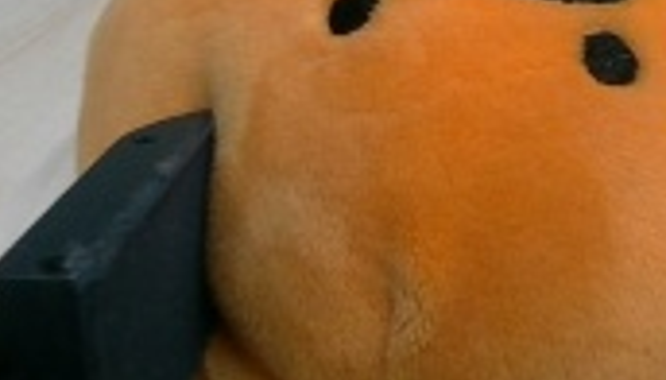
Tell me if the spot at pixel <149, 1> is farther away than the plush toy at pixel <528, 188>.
Yes.

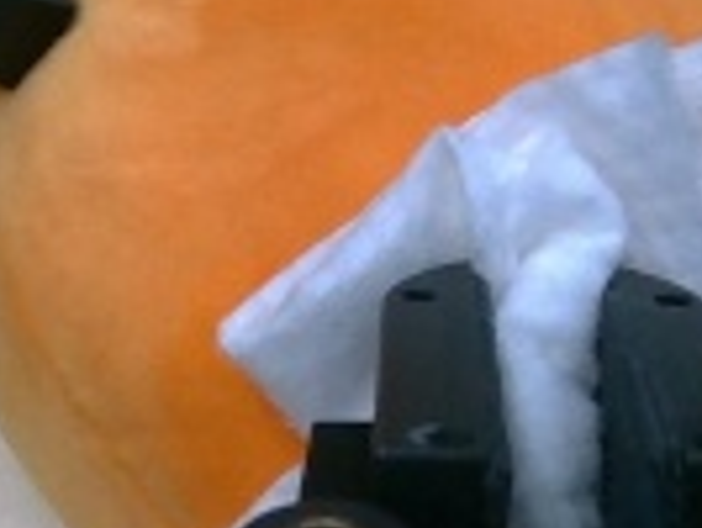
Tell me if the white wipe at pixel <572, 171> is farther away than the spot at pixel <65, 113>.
No.

